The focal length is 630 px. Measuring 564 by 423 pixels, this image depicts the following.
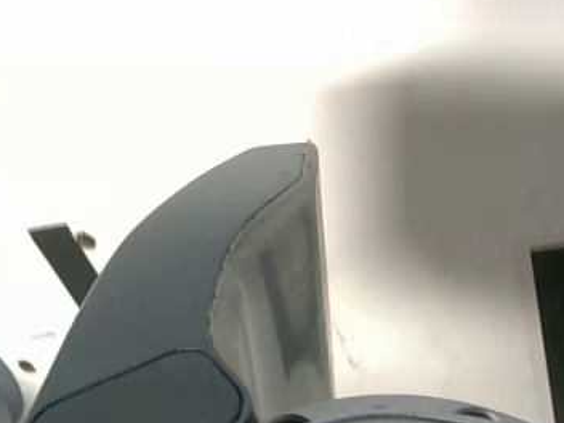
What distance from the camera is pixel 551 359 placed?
0.782 ft

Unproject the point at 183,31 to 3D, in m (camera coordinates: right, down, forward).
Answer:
(-0.030, -0.056, 0.194)

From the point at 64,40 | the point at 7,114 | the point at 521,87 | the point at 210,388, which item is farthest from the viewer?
the point at 7,114

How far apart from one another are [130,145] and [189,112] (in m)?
0.028

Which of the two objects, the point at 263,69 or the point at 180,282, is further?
the point at 263,69

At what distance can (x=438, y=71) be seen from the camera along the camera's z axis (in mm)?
183

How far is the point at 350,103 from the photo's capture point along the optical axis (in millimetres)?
195

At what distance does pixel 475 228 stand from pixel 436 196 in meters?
0.019

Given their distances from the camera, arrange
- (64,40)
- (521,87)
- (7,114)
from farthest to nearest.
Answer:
(7,114) → (64,40) → (521,87)

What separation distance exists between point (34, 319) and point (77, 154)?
0.332 feet

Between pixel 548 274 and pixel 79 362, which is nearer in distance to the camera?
pixel 79 362

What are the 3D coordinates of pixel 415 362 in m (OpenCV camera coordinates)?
(0.055, 0.062, 0.255)

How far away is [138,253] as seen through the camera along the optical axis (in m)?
0.091

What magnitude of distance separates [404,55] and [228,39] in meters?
0.054

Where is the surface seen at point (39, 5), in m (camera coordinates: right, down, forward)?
(-0.076, -0.065, 0.199)

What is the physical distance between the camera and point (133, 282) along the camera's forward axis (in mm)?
86

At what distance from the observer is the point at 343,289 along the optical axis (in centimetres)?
24.0

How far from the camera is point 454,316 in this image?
0.237 m

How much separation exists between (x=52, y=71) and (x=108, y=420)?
17.0 centimetres

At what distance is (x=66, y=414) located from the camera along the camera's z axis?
70 mm

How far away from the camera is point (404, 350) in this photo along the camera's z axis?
252 millimetres

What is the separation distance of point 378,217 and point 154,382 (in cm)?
15.5

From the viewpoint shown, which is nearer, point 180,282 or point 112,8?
point 180,282
